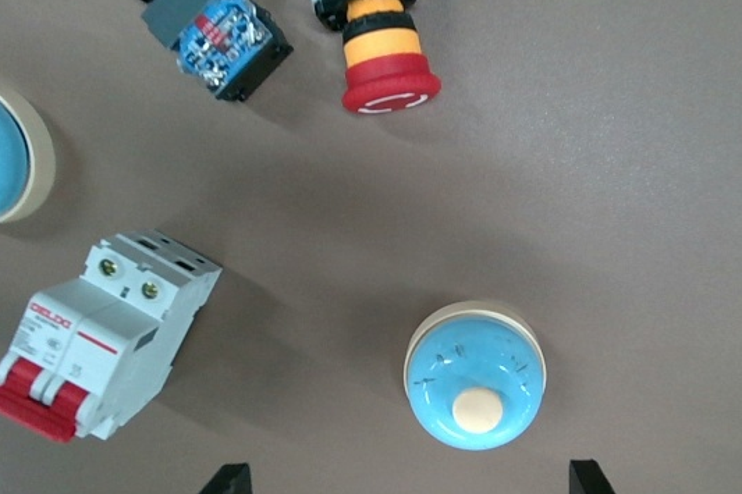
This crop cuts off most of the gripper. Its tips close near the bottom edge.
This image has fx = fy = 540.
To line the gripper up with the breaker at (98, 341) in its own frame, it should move 11 cm left and 3 cm up.
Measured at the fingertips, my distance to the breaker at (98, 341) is 12 cm.
